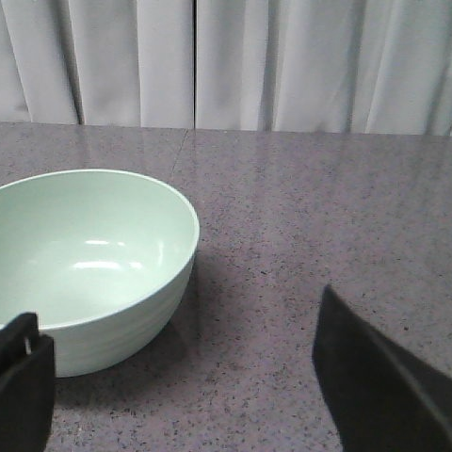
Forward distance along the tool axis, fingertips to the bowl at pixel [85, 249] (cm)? 29.9
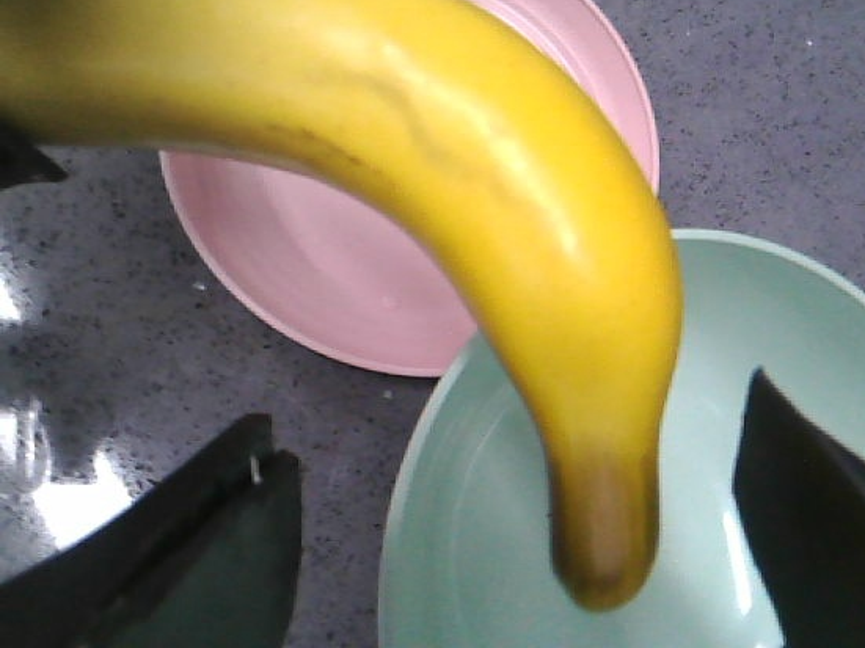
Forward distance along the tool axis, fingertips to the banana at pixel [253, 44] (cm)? 2.6
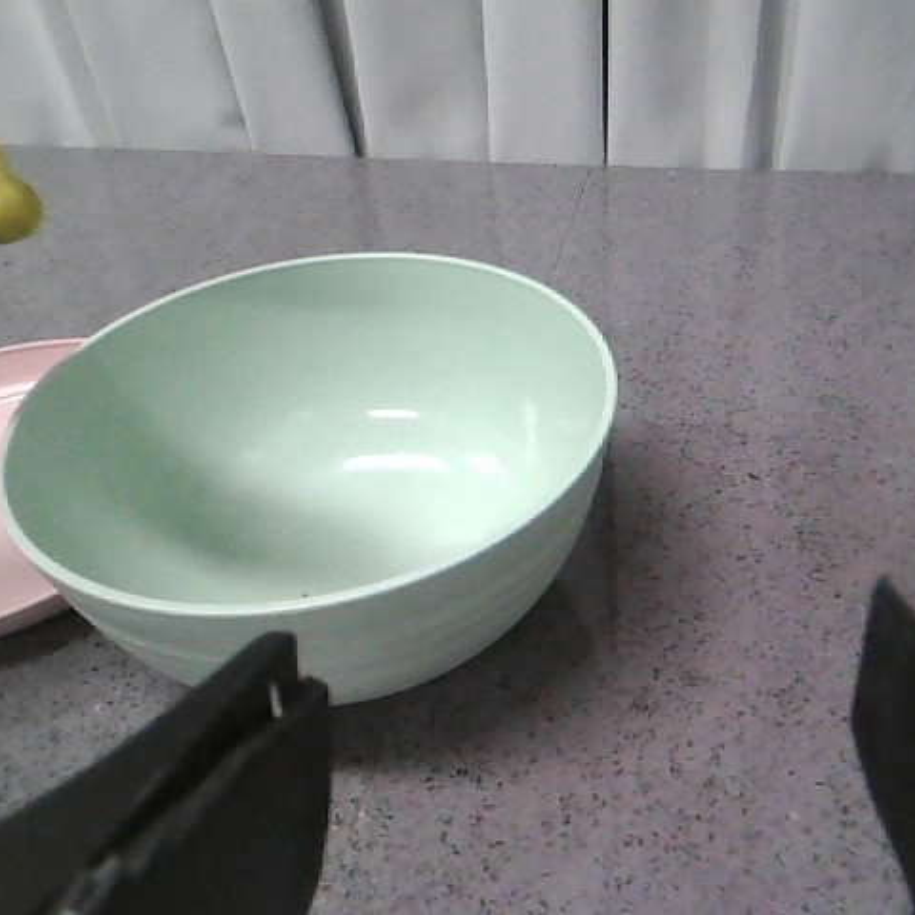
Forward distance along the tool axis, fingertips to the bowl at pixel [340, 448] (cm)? 27.8
